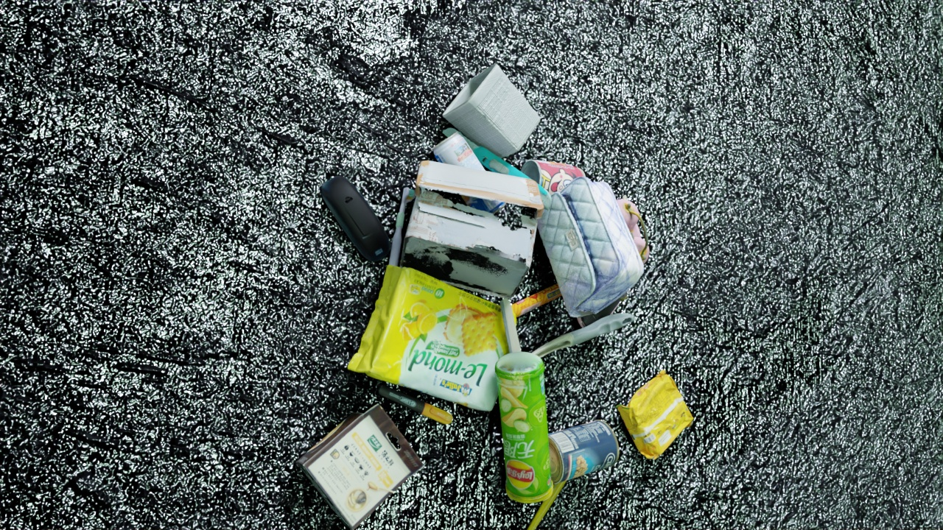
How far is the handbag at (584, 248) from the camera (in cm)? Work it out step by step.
Edge pixels: (568, 183), (610, 304)
Physical size ≈ 19.6 cm
Apparent size = √((610 - 568)² + (304 - 183)²) = 128 px
Focal length ≈ 680 px
Distance from the camera = focal length · physical size / apparent size = 680 · 19.6 / 128 = 104.1 cm
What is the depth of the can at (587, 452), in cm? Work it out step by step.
Edge pixels: (550, 459), (616, 440)
Physical size ≈ 10.9 cm
Apparent size = √((616 - 550)² + (459 - 440)²) = 69 px
Distance from the camera = focal length · physical size / apparent size = 680 · 10.9 / 69 = 107.4 cm
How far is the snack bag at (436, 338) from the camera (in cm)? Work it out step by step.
Edge pixels: (374, 309), (505, 353)
Physical size ≈ 20.0 cm
Apparent size = √((505 - 374)² + (353 - 309)²) = 138 px
Distance from the camera = focal length · physical size / apparent size = 680 · 20.0 / 138 = 98.6 cm
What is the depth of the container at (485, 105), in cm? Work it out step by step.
Edge pixels: (464, 86), (526, 140)
Physical size ≈ 12.9 cm
Apparent size = √((526 - 464)² + (140 - 86)²) = 82 px
Distance from the camera = focal length · physical size / apparent size = 680 · 12.9 / 82 = 107.0 cm
